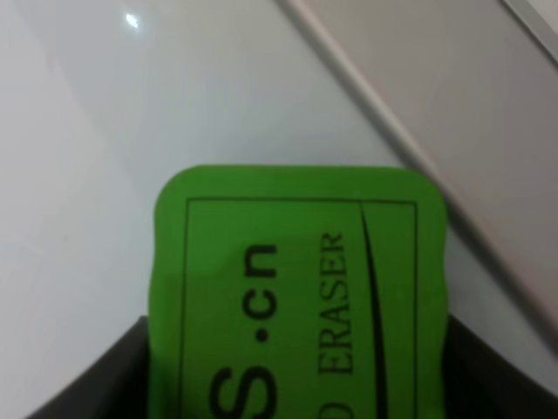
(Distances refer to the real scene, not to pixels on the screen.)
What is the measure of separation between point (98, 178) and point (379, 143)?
0.233 ft

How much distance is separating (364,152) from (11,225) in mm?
92

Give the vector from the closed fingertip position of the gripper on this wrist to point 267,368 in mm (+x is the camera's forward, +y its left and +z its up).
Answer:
(-25, 5, 1)

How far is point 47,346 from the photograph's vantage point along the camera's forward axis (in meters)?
0.138

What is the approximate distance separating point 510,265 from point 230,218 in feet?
0.235

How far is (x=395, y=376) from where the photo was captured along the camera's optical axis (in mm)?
96

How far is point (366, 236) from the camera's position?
0.097 metres

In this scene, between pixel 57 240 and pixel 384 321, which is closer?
pixel 384 321

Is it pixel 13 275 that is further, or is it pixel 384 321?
pixel 13 275

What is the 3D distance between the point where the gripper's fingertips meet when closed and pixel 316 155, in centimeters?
4.5

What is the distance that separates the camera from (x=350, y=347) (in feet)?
0.315

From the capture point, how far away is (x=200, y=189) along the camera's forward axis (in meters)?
0.097

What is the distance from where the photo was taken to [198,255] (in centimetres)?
9.6

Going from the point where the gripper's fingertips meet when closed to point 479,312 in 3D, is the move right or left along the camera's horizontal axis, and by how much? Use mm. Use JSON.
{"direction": "right", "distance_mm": 46}

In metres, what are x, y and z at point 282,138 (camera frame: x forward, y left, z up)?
(0.131, 0.000, 0.018)

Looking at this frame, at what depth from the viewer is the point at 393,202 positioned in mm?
98

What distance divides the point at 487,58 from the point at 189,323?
0.091 m

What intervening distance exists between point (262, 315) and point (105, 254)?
5.8 centimetres

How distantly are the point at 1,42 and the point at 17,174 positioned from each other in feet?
0.112

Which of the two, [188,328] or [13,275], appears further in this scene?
[13,275]

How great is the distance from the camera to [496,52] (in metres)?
0.126

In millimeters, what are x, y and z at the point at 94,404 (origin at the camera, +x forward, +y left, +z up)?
(81, 28, -29)

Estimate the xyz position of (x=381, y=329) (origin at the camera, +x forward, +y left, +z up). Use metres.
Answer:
(0.096, -0.018, -0.022)

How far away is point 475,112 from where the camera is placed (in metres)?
0.126
